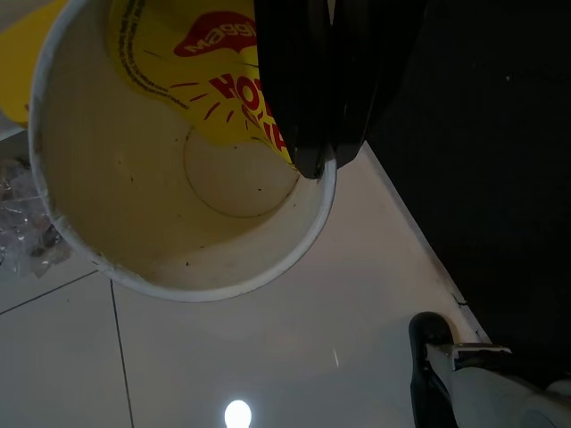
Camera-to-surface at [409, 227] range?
About 61 cm.
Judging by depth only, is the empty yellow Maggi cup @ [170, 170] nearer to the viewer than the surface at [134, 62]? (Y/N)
N.
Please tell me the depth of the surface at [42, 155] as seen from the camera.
About 9 cm.
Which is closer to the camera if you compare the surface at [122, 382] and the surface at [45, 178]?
The surface at [45, 178].
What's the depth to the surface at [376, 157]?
About 65 cm.
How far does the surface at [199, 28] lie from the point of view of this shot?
About 10 cm.
